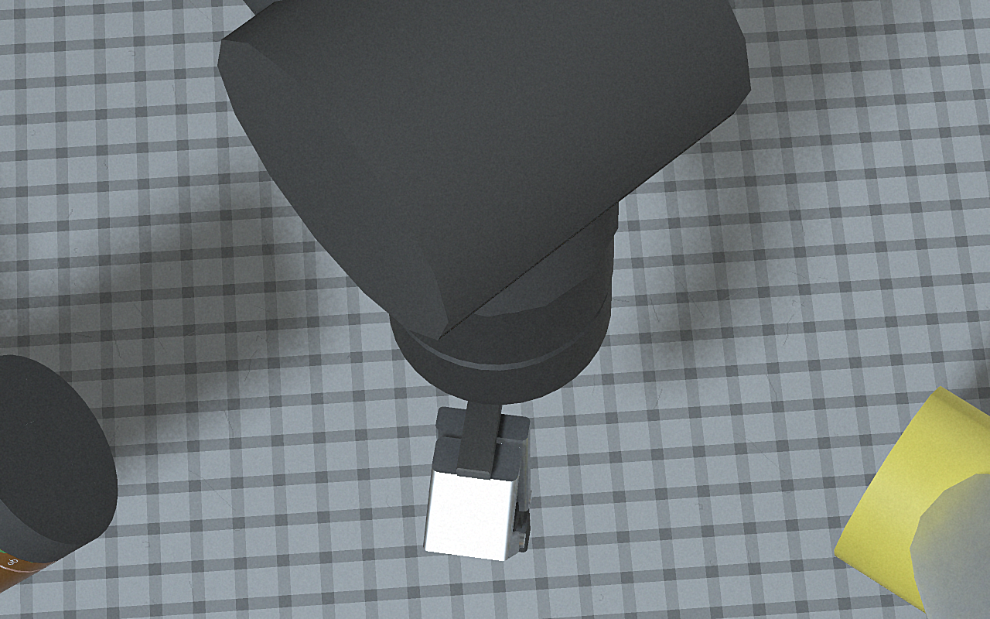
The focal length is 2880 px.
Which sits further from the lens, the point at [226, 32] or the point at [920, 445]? point at [226, 32]
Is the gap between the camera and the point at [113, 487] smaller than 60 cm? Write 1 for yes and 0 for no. 0
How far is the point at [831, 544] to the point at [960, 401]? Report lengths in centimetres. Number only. 11.6
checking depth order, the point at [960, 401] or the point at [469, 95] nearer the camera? point at [469, 95]
